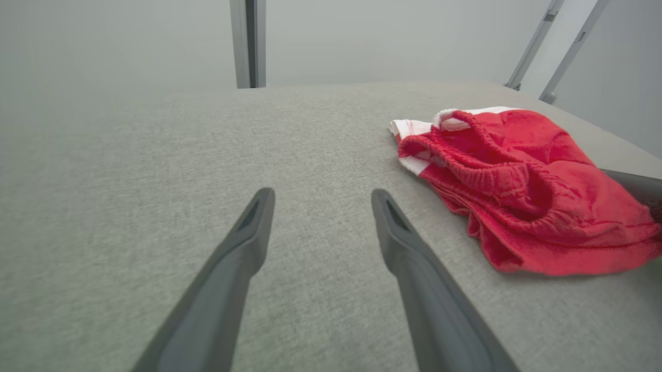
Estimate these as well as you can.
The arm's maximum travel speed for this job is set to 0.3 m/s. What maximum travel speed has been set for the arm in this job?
The maximum travel speed is set to 0.3 m/s.
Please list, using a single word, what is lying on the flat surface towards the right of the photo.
Garment
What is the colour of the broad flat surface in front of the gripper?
The surface is grey.
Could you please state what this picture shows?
The picture shows two gripper fingers over a grey surface, with a crumpled red and white garment on the right and pale panels in the background.
Which of the garment at <521, 181> and the grey fabric table at <154, 155> is the camera farther from?
grey fabric table
